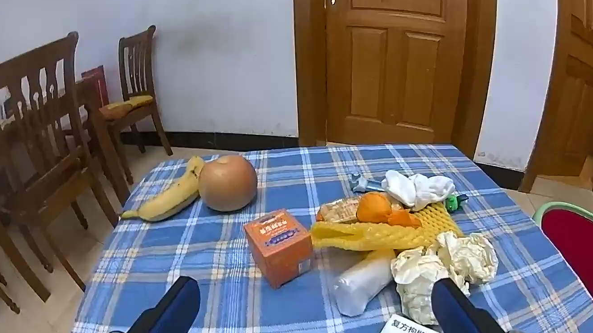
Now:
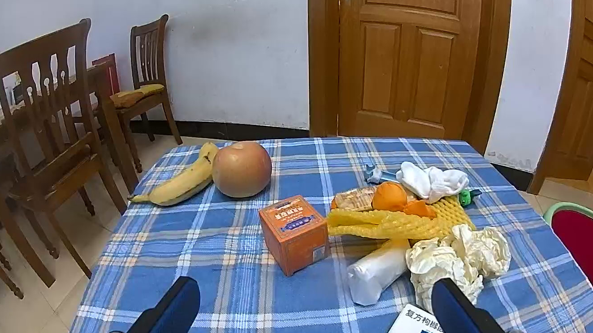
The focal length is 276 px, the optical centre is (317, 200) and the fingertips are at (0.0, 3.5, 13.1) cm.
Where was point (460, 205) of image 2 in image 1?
[446, 211]
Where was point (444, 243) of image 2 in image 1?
[430, 251]
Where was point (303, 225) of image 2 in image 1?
[287, 239]
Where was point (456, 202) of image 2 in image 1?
[442, 209]
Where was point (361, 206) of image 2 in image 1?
[346, 216]
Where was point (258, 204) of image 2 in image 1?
[245, 218]
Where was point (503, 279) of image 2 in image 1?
[491, 284]
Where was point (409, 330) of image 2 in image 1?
out of view
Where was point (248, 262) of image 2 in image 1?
[236, 276]
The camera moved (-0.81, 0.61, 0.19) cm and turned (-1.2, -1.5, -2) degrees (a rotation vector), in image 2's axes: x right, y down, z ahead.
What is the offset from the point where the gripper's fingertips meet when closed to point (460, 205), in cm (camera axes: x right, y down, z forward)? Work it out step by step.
Match in image 1: (446, 211)
Lens distortion: too large to triangulate
Depth ≈ 28.8 cm
Right of the camera ≈ 16.4 cm
Down from the camera ≈ 0.6 cm
Offset = (right, down, depth) - fingertips = (16.4, 0.6, 28.8) - (0.0, 3.5, 13.1) = (16.4, -2.9, 15.7) cm
Is that point where the fingertips would close? no
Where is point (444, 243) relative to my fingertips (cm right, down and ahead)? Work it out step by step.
Match in image 1: (430, 251)
Lens distortion: small
Without the rotation = (430, 251) rotated by (1.2, 1.5, 2) degrees = (436, 250)
Disparity in x = 436 - 444 = -8 px, too small to triangulate
Depth ≈ 21.9 cm
Right of the camera ≈ 11.0 cm
Down from the camera ≈ 3.7 cm
Offset = (right, down, depth) - fingertips = (11.0, 3.7, 21.9) - (0.0, 3.5, 13.1) = (11.0, 0.2, 8.8) cm
Is that point where the fingertips would close? no
